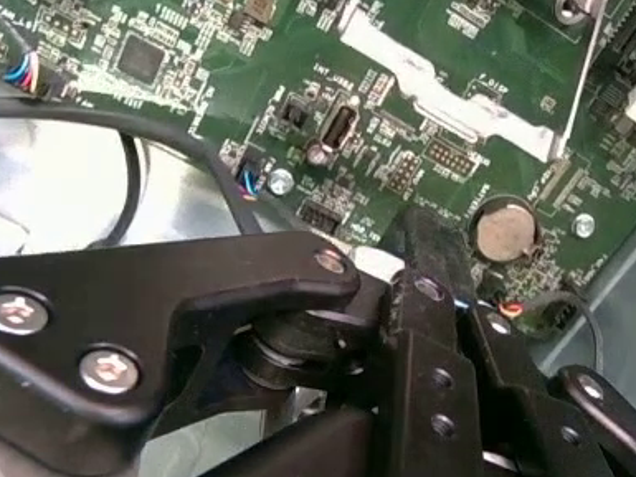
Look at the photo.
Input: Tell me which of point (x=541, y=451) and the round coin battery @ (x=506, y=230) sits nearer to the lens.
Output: point (x=541, y=451)
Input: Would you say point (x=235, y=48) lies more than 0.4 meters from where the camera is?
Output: no
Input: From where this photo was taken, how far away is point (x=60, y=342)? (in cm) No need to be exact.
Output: roughly 7 centimeters
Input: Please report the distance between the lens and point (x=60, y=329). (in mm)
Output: roughly 76 millimeters
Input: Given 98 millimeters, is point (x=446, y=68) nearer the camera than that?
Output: no
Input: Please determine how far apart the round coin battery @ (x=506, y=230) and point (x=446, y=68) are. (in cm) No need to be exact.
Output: roughly 5 centimeters
